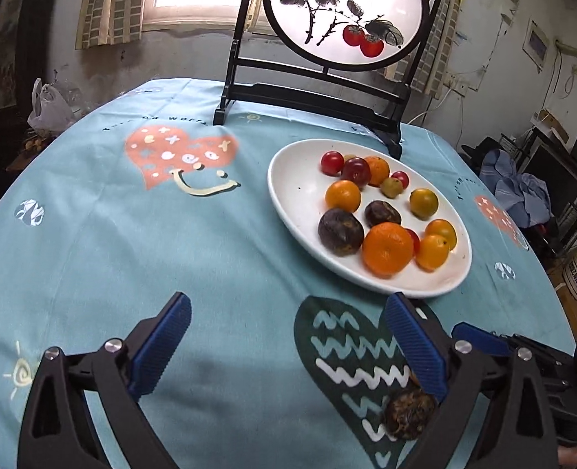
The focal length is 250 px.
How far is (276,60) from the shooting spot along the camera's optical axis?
869 mm

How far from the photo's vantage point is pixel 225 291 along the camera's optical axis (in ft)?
0.600

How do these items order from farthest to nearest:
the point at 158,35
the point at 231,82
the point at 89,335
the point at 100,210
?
1. the point at 158,35
2. the point at 231,82
3. the point at 100,210
4. the point at 89,335

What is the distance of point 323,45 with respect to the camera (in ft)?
1.177

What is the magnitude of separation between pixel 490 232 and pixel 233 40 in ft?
1.811

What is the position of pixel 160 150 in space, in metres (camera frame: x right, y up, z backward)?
(-0.163, 0.105, -0.276)

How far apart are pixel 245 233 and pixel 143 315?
0.379 ft

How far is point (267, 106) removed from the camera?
0.482 meters

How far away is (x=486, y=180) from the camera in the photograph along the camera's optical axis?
2.888 feet

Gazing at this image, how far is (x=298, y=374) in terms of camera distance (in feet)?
0.501

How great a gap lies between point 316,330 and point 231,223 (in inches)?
4.80

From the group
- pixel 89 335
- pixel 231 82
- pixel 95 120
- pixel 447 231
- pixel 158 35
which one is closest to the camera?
pixel 89 335

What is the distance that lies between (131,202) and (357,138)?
0.415 metres

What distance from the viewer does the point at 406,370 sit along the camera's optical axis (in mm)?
167

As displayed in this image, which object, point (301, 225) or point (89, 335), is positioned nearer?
point (89, 335)

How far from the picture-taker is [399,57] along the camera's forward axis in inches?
13.54

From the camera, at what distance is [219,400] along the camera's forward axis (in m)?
0.128

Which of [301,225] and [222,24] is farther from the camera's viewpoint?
[222,24]

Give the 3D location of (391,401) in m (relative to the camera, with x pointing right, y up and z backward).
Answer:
(0.074, -0.121, -0.139)

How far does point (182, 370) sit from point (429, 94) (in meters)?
1.158

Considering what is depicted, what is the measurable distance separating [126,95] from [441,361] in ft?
2.068

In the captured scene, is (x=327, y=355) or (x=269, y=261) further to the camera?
(x=269, y=261)

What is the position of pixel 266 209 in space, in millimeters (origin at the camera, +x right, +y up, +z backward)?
(-23, 26, -256)
